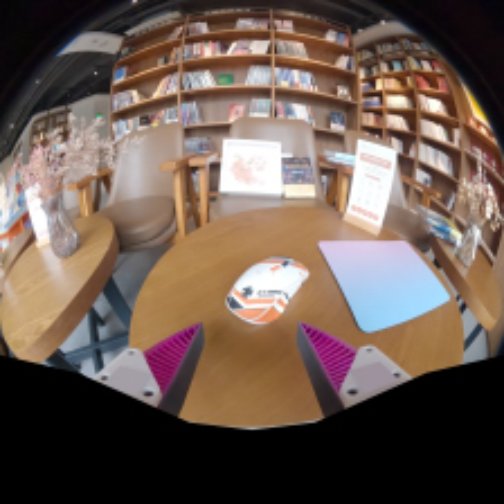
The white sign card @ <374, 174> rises 8 inches from the table.
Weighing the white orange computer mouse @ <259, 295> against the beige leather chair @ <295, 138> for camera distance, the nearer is the white orange computer mouse.
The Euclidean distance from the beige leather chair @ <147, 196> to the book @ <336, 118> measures 73 inches.
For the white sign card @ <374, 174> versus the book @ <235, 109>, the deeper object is the book.
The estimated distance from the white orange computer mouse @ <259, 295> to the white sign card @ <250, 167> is 31 inches.
